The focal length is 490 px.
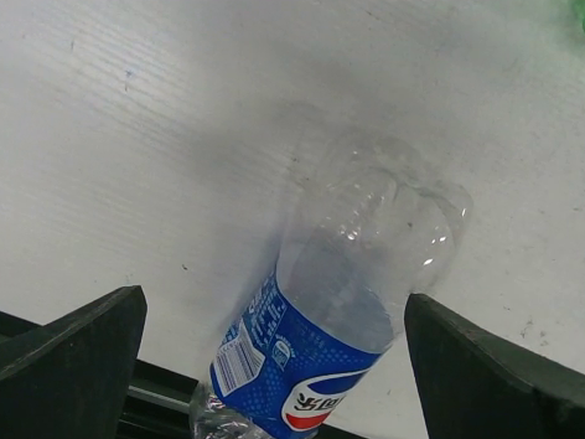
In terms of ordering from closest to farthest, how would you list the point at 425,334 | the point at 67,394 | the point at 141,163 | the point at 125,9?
the point at 67,394 < the point at 425,334 < the point at 125,9 < the point at 141,163

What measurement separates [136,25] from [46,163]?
7.3 centimetres

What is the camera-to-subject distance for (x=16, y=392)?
82mm

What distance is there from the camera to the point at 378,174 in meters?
0.217

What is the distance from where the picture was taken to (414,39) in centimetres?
19.0

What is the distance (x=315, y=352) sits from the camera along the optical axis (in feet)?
0.633

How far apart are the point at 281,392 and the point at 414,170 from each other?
0.113 meters

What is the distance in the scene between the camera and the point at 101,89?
7.75 inches

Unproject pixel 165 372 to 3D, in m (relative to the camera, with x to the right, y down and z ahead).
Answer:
(-0.073, 0.088, 0.275)

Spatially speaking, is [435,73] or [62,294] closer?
[435,73]

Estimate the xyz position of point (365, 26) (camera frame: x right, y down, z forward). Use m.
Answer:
(0.027, -0.073, 0.188)

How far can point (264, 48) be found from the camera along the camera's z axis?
0.627 feet

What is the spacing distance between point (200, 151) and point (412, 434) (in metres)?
0.221

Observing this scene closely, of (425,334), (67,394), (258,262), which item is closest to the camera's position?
(67,394)

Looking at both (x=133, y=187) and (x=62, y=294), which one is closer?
(x=133, y=187)

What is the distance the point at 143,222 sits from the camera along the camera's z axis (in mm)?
226

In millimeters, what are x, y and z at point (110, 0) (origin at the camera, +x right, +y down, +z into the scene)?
(-67, -80, 182)

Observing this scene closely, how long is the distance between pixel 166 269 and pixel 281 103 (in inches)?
3.92

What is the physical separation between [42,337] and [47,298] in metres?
0.163

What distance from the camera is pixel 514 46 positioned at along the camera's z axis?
192 millimetres

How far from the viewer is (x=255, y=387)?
22.0cm

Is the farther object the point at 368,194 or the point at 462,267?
the point at 462,267

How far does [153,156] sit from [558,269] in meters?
0.203
